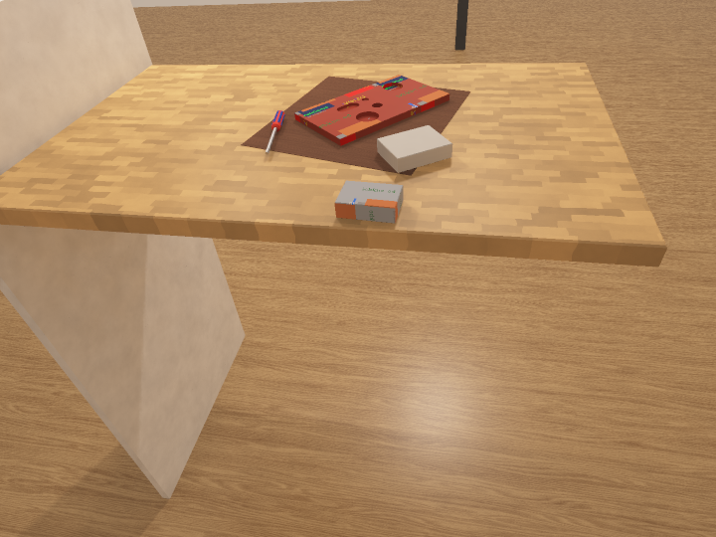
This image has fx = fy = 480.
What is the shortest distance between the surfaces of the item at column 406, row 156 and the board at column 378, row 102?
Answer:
about 5.2 cm
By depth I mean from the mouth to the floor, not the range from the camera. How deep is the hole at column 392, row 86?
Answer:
about 0.6 cm
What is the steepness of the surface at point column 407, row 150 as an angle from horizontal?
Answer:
about 2°
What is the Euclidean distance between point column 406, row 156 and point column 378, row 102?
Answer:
about 19.5 cm
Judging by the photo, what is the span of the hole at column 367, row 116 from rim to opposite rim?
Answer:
about 3.5 cm
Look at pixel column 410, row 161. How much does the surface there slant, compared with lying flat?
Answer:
about 89°
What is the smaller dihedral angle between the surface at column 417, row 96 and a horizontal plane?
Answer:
about 0°
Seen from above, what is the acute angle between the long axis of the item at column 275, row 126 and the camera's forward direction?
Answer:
about 5°
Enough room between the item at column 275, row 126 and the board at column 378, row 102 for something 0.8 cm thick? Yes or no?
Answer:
yes
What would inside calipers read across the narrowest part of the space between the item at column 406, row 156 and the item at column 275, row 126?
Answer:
about 15.0 cm
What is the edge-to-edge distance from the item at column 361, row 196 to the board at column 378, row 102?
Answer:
about 12.7 cm
